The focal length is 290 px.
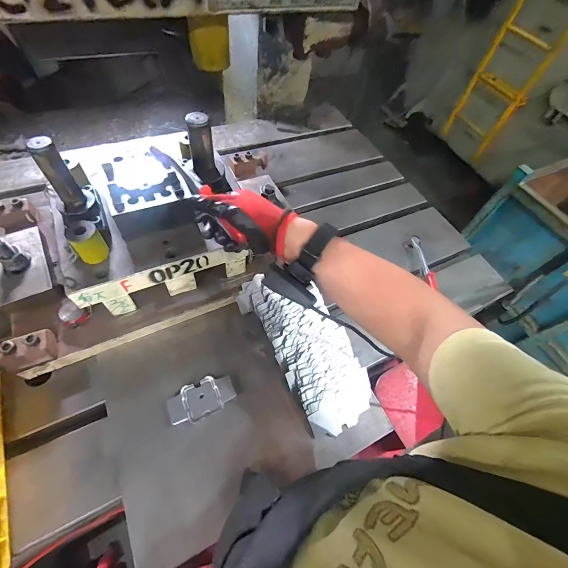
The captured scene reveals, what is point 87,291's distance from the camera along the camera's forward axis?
452 mm

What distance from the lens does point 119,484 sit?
0.426 meters

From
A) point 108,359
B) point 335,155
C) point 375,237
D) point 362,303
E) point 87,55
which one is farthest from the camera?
point 87,55

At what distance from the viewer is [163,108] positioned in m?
1.701

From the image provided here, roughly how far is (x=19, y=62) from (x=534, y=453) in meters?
2.259

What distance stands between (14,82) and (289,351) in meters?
1.978

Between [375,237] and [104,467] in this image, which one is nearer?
[104,467]

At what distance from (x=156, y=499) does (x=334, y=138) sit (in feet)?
3.434

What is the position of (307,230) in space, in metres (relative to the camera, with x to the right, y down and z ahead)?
(0.030, -0.068, 0.372)

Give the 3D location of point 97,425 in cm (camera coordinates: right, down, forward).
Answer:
(-29.3, 22.3, 46.2)

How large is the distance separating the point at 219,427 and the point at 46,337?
12.17 inches

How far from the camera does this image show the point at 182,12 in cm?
25.0

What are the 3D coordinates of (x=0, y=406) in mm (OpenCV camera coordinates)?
(-446, 194, 464)

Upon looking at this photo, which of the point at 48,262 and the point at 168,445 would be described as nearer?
the point at 168,445

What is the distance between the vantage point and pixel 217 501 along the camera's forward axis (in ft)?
1.442

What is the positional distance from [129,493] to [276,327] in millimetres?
329

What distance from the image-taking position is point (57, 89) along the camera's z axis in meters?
1.554

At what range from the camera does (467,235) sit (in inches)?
92.08

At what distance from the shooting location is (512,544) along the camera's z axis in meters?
0.159

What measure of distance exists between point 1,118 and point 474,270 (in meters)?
2.195

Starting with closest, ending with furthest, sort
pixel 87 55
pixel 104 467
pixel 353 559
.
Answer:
pixel 353 559 < pixel 104 467 < pixel 87 55

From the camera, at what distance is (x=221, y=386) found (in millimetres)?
504

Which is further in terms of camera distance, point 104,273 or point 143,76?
point 143,76
